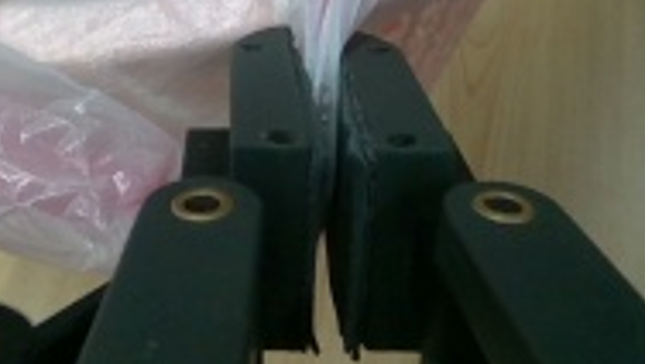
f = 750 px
From the camera, how far is the spot at (482, 163)? No need to be exact. Use a full sentence.
Answer:
The distance from the camera to the spot at (482, 163) is 15 in.
The spot at (615, 111) is how far from the camera? No need to be exact. Use a full sentence.
Answer:
Looking through the camera, the spot at (615, 111) is about 15 in away.
Estimate, in the real 3D scene, the distance from the spot at (286, 163) to the spot at (598, 242). No need to be exact. Use a full sentence.
Answer:
Measured point to point, the spot at (286, 163) and the spot at (598, 242) are 12 in apart.
What distance separates the spot at (636, 190) from the camera? No need to be exact. Use a full sentence.
Answer:
The scene depth at the spot at (636, 190) is 14 in.
Quick check: how far is the spot at (564, 49) from the spot at (190, 115)? No need to be exact. Use a full sentence.
Answer:
The spot at (564, 49) and the spot at (190, 115) are 11 in apart.
